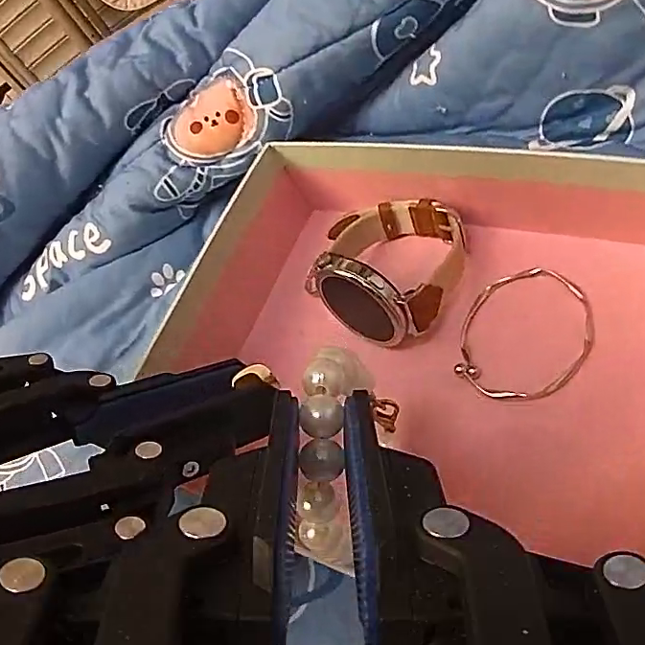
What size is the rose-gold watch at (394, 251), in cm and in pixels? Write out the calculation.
True span ≈ 6.3 cm
Endpoints: (355, 333), (421, 199)
Span in the image = √((421 − 355)² + (333 − 199)²) = 149 px
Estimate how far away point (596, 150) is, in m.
0.238
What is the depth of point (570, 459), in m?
0.177
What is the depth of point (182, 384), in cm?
17.2
